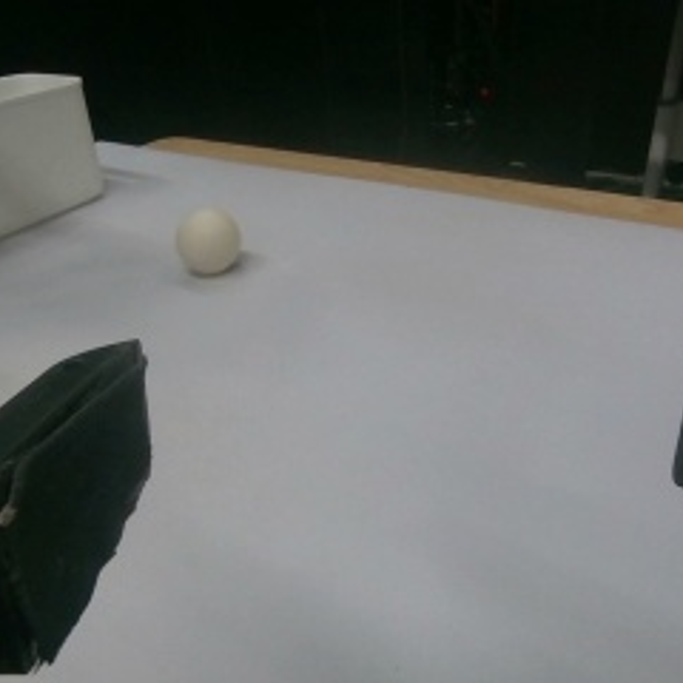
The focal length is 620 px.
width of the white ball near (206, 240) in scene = 3.7 centimeters
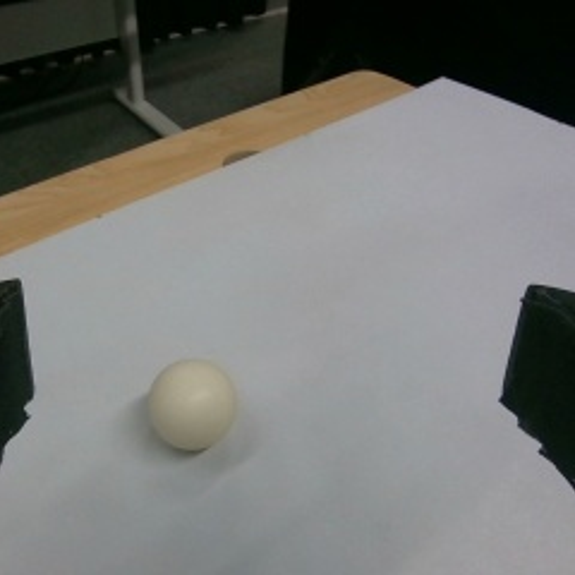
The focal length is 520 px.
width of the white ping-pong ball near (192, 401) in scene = 3.7 centimeters
